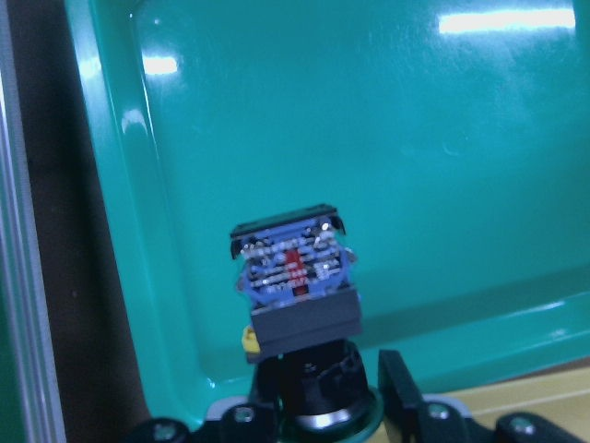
> Calculate the distance from pixel <363, 321> to pixel <7, 120>. (Unit: m)
0.200 m
> Is pixel <363, 321> less than 0.4 m from the camera? Write 1 for yes and 0 for no.
1
> how much deeper in the frame is pixel <194, 392> than pixel <319, 329>
(Unit: m)
0.093 m
> Tell me the distance between pixel <545, 71> and pixel <442, 342>. (Unit: m)
0.176 m
> Pixel <545, 71> — depth? (Unit: m)
0.261 m
> What's the range from the camera to pixel <442, 342>? (Unit: m)
0.241 m
> Depth reading at pixel <140, 324>? (Unit: m)
0.210 m
